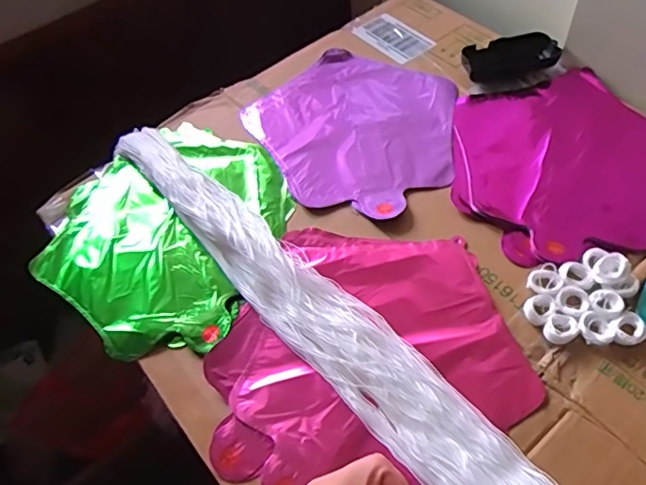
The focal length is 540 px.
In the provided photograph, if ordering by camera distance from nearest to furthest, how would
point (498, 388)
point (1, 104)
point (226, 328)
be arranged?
point (498, 388) → point (226, 328) → point (1, 104)

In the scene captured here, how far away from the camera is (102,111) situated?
1.036 meters

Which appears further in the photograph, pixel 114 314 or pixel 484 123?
pixel 484 123

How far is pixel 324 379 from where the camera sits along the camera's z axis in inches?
17.46

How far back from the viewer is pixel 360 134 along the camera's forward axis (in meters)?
0.615

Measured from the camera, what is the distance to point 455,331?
0.463 metres

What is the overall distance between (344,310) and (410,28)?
0.450m

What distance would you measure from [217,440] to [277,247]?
0.173 m

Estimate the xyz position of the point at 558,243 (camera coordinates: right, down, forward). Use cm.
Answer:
(21.8, 0.1, 50.3)

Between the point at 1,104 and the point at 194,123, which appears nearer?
the point at 194,123

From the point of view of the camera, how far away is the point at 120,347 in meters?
0.493

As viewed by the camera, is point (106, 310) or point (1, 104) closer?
point (106, 310)

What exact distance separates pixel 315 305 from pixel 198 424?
138 millimetres

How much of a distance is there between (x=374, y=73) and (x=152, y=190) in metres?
0.306

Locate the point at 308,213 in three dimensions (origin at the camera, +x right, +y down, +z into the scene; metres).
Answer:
(-0.015, -0.030, 0.558)

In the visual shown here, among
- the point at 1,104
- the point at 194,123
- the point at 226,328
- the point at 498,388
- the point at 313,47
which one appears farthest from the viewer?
the point at 1,104

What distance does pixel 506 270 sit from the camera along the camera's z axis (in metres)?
0.498

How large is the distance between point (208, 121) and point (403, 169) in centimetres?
24.6

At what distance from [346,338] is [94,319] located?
243 mm

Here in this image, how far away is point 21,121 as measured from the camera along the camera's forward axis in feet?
3.124

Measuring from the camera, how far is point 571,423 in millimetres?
415

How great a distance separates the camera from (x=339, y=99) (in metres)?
0.649

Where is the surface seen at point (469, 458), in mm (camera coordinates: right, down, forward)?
(106, 156, 392)
